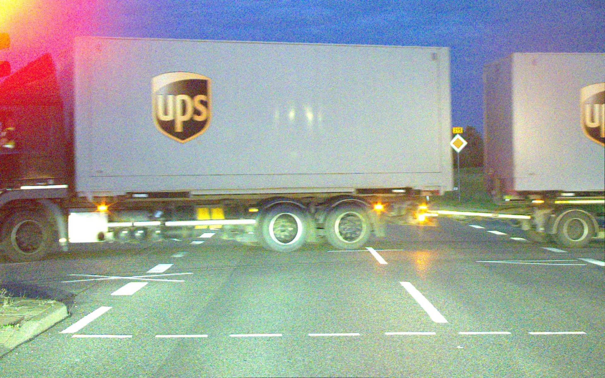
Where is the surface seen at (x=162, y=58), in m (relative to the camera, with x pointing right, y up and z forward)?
(-2.52, 2.29, 19.66)

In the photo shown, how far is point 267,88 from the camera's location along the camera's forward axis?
20.2 m

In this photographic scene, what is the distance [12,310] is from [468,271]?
7.97 metres

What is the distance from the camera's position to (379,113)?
20943mm

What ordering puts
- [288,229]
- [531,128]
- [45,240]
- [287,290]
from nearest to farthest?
[287,290] → [45,240] → [288,229] → [531,128]

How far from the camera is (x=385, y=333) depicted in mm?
10270

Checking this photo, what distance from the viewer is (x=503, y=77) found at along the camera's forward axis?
23953 millimetres

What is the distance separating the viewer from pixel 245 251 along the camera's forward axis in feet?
66.6

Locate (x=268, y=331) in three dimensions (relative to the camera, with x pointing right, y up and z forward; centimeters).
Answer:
(-31, -139, 1033)

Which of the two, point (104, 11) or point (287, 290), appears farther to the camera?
point (104, 11)

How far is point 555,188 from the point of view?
852 inches

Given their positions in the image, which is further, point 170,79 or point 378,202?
point 378,202

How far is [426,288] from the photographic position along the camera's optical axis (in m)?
14.2

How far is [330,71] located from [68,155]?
5185 mm

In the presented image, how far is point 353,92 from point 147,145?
4117 millimetres

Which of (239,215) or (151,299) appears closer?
(151,299)

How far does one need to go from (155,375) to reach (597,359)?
3574mm

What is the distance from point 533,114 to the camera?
856 inches

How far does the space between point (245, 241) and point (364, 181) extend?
403 cm

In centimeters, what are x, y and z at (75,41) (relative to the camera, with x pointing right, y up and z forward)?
(-399, 254, 1913)

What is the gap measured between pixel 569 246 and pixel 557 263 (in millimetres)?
4516

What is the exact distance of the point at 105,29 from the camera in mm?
19346

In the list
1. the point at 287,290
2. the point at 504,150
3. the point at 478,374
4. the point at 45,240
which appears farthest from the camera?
the point at 504,150
